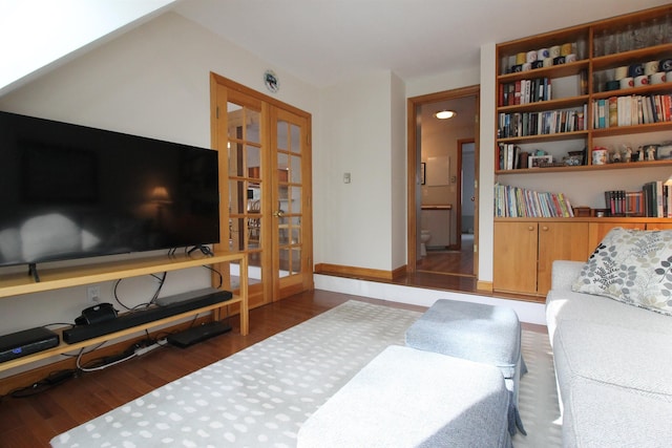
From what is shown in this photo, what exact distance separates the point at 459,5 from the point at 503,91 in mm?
1037

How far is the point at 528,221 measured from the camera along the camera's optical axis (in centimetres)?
295

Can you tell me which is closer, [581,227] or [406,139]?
[581,227]

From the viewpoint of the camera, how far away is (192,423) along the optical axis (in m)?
1.46

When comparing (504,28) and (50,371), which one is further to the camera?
(504,28)

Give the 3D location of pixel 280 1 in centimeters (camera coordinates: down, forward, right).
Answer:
(-167, 239, -41)

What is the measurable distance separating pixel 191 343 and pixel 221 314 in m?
0.56

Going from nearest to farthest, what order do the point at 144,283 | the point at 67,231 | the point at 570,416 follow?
the point at 570,416 → the point at 67,231 → the point at 144,283

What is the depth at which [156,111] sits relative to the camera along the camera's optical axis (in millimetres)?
2379

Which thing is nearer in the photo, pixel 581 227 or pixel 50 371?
pixel 50 371

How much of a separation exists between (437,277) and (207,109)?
3.01m

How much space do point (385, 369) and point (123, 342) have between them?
195 cm

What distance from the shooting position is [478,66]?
3564mm

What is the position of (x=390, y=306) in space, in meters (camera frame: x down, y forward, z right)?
(0.84, 3.22, 0.55)

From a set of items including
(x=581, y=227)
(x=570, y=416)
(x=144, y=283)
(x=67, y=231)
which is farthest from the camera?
(x=581, y=227)

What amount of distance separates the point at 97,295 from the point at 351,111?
10.4 ft

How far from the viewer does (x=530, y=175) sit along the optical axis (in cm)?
329

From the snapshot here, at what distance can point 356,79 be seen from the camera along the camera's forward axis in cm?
390

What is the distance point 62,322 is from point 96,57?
5.49 feet

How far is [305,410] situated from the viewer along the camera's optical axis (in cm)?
155

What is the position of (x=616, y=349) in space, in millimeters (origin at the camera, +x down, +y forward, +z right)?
(457, 1153, 1019)

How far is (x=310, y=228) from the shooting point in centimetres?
402

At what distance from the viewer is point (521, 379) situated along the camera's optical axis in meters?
1.86
